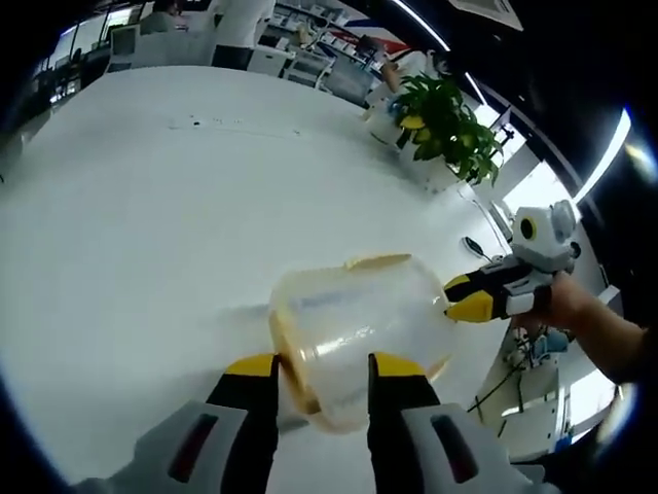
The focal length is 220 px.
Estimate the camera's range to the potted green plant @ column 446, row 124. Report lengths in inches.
16.7 inches
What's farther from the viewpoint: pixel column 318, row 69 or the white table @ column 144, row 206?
pixel column 318, row 69
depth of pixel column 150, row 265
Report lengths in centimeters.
15.0 centimeters
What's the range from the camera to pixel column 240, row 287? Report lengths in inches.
7.3 inches
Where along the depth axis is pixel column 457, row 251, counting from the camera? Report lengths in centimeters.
47.5 centimeters
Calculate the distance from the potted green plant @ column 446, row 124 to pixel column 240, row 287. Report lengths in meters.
0.588 meters
